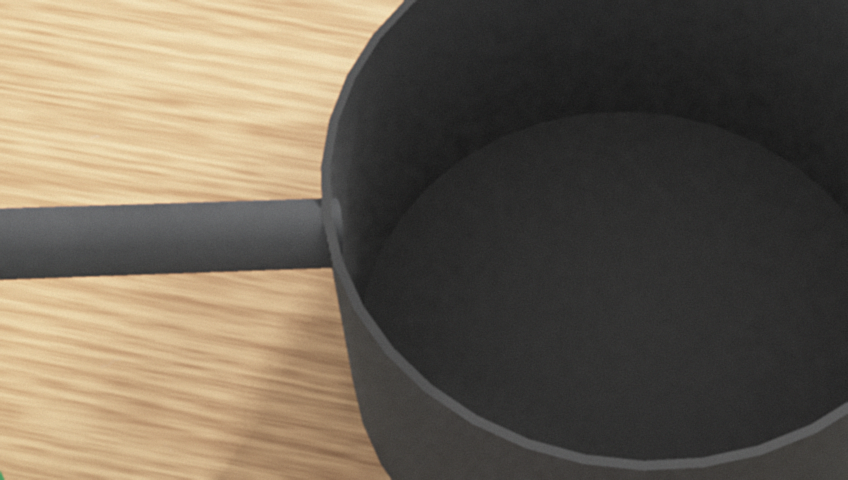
Length of the straight line joining the point at column 638, row 86 and the point at column 611, row 207? In inches, please.
2 inches
At what distance from the camera does the point at column 538, row 417 appear?
[A] 33 inches
[B] 62 inches
[A] 33 inches
Find the distance between the point at column 261, row 333 and the camera.
[A] 34 inches
[B] 67 inches
[A] 34 inches
